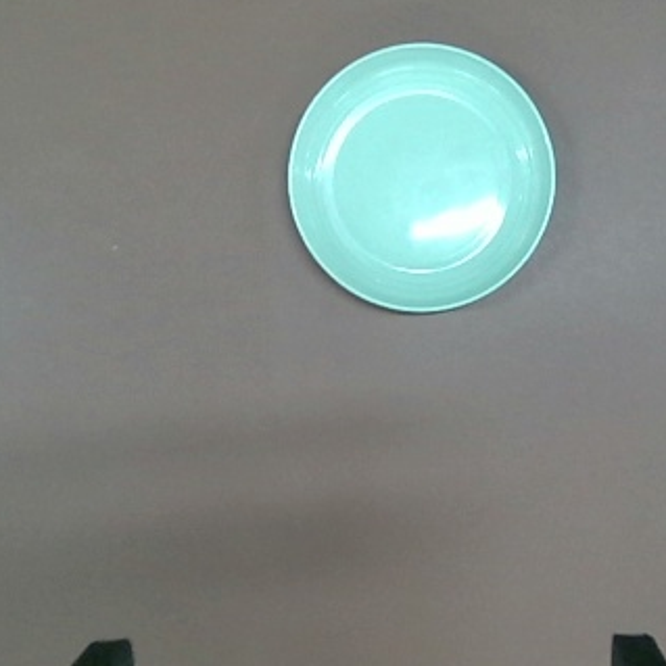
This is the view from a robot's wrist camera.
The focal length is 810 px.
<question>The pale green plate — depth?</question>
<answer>24.4 inches</answer>
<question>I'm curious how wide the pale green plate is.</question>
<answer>7.9 inches</answer>
